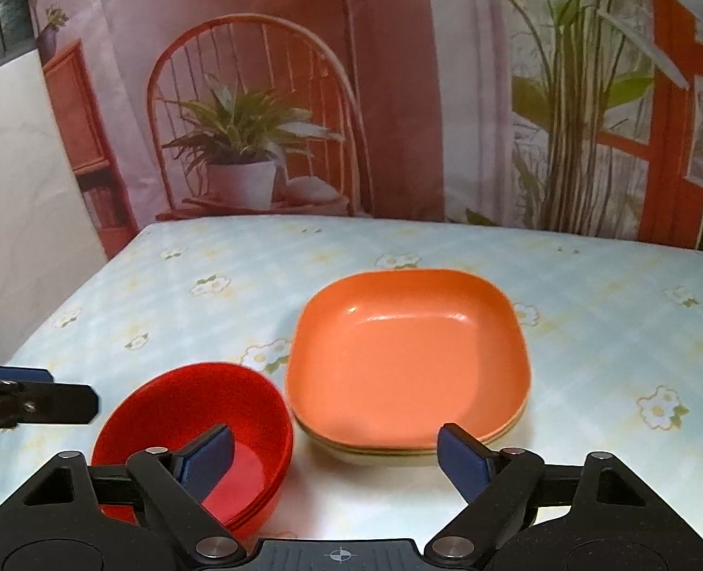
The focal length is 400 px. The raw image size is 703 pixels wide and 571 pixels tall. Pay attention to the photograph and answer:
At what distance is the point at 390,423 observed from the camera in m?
0.228

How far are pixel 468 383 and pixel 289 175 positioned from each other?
18.07 inches

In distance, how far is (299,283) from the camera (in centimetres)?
39.1

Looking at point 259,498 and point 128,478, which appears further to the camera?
point 259,498

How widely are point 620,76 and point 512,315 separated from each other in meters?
0.364

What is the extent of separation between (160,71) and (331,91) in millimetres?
310

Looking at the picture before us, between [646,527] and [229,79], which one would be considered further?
[229,79]

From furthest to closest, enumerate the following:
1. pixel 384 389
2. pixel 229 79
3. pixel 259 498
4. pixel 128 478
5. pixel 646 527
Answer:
pixel 229 79
pixel 384 389
pixel 259 498
pixel 128 478
pixel 646 527

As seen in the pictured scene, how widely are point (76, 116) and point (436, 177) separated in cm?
73.6

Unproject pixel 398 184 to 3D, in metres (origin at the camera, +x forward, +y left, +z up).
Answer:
(0.561, -0.066, 0.144)

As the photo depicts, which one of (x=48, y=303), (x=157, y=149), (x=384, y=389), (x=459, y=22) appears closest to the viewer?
(x=384, y=389)

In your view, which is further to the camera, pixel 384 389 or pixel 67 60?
pixel 67 60

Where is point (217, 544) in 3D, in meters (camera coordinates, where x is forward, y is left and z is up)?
(0.051, 0.021, -0.040)

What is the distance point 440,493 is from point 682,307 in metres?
0.304

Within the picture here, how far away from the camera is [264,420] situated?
0.212 meters

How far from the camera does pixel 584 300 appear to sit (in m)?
0.320

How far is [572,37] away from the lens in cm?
35.1

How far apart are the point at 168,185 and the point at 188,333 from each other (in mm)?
468

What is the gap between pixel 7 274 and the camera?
0.776m

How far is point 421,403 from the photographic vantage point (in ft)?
0.777

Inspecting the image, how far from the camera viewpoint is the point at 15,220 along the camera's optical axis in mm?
766

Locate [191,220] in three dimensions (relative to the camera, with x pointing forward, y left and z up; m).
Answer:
(0.593, 0.247, 0.106)

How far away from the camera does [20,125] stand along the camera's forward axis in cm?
70.1
